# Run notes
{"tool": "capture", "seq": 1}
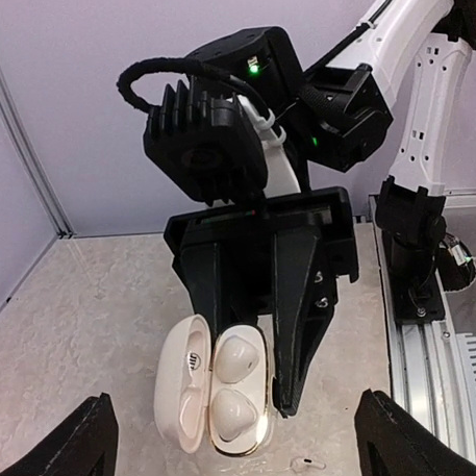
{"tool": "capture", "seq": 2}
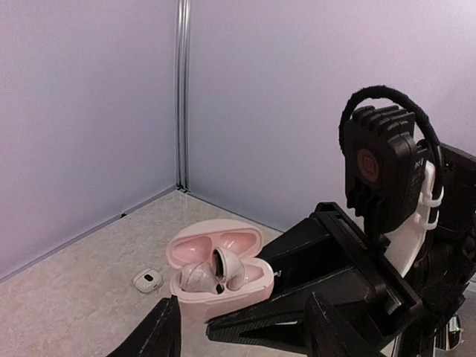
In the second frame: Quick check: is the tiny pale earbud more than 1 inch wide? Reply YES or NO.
NO
